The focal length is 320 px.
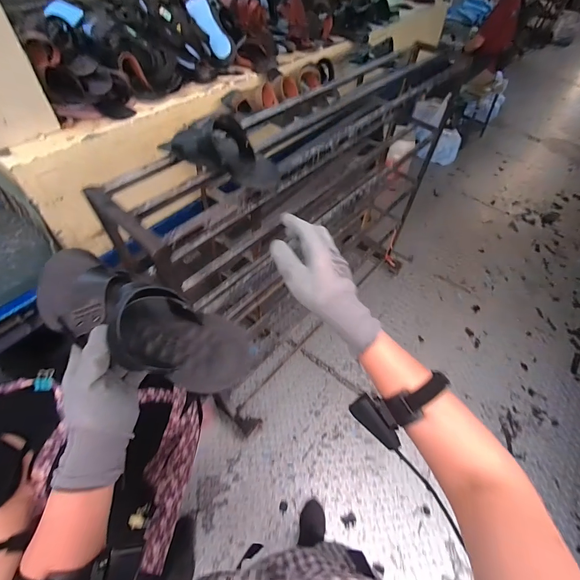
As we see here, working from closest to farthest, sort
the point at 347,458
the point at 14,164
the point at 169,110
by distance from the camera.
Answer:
the point at 14,164, the point at 169,110, the point at 347,458

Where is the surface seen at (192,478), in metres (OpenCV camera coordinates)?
(-0.407, 0.784, 1.317)

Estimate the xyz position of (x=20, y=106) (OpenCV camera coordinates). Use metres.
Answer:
(-0.655, -0.445, 0.771)

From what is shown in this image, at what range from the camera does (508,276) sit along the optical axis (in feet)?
7.166

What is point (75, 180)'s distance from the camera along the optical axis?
872 mm

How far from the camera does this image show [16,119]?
786 millimetres

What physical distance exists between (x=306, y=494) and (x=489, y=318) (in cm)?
144.5

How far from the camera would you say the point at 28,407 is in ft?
1.993

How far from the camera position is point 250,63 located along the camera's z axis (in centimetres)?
122.1

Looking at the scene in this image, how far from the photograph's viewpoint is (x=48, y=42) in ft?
2.897

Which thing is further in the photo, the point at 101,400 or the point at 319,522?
the point at 319,522

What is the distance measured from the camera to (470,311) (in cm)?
192.7

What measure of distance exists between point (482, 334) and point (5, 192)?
2.278 metres

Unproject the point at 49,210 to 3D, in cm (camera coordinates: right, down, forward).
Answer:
(-65.8, -21.8, 86.8)

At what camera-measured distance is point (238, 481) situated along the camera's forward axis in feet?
4.377

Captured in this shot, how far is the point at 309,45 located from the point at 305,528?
80.97 inches

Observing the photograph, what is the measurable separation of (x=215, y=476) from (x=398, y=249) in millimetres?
1824

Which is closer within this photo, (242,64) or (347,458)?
(242,64)

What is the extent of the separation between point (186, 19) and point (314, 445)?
1711 millimetres

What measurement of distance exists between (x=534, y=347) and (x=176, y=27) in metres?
2.260

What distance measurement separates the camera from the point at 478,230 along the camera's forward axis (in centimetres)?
241.1

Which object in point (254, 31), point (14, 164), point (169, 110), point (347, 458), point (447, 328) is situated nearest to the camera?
point (14, 164)

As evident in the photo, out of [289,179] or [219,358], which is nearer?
[219,358]
